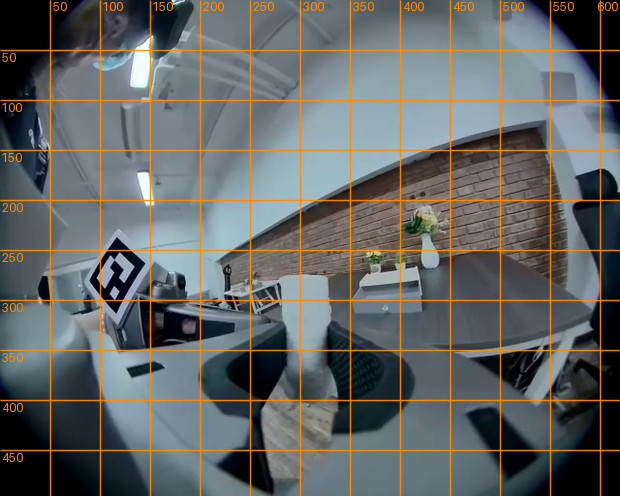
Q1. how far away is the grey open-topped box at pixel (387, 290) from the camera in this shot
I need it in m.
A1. 0.54 meters

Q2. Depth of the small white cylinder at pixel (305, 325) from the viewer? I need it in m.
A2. 0.09 meters

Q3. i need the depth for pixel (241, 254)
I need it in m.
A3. 2.44 meters

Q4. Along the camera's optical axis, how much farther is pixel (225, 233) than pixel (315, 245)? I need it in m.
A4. 1.09 meters

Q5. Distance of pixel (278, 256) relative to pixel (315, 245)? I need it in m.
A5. 0.60 meters

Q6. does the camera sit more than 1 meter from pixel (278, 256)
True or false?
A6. true

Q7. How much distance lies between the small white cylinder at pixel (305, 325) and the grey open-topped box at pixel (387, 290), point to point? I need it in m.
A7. 0.56 meters

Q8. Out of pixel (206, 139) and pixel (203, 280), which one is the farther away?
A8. pixel (203, 280)

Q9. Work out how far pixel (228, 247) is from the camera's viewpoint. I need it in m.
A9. 2.49 meters

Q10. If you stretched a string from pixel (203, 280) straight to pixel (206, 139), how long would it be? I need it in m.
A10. 2.85 meters

